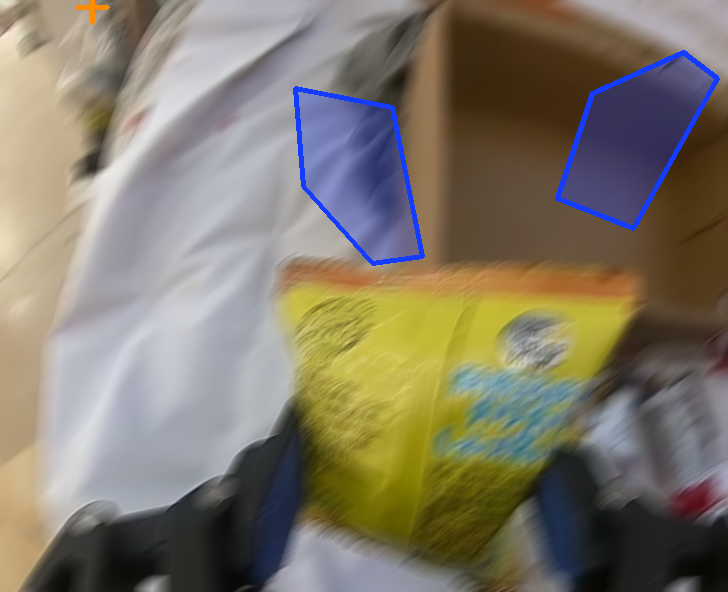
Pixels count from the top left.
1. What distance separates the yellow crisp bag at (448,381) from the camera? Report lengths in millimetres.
90 millimetres
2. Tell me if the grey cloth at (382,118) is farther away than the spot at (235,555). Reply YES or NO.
YES
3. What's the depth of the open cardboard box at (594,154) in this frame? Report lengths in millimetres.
341 millimetres
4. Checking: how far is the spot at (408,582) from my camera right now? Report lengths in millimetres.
218 millimetres
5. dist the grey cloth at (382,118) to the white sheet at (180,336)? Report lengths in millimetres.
221 millimetres
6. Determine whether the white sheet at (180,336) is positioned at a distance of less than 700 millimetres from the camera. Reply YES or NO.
YES
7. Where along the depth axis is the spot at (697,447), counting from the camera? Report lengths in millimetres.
242 millimetres
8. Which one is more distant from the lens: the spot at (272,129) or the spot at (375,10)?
The spot at (375,10)
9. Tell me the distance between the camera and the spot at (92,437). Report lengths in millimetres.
228 millimetres
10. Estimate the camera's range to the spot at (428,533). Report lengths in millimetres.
95 millimetres
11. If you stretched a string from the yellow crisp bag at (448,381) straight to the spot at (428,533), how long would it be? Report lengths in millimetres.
40 millimetres
